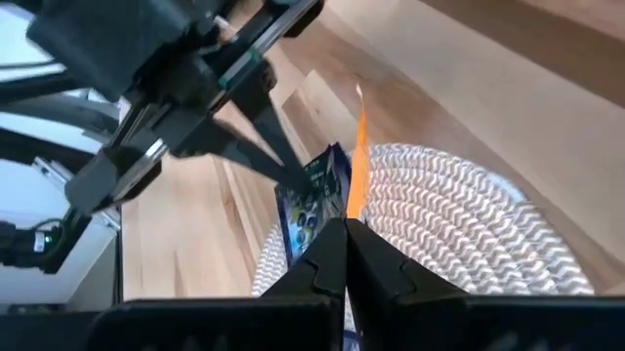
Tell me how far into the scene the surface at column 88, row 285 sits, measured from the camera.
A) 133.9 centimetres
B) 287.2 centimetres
B)
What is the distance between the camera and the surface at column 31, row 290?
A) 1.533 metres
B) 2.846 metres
B)
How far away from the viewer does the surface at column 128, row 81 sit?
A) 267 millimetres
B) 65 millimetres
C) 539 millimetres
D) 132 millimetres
D)
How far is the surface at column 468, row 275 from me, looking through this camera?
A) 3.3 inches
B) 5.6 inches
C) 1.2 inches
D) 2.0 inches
B)
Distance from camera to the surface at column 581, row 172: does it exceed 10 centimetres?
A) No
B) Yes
B)
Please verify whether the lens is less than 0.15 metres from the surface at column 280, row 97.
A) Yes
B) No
B)
